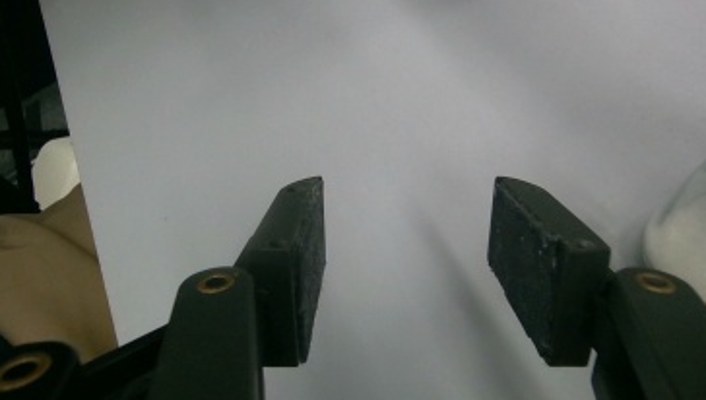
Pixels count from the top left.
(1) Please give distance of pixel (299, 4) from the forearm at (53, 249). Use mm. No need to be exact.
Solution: 193 millimetres
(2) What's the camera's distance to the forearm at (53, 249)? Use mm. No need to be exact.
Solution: 244 millimetres
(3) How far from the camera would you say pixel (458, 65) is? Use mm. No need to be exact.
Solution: 181 millimetres
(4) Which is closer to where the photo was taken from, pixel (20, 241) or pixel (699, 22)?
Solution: Pixel (699, 22)
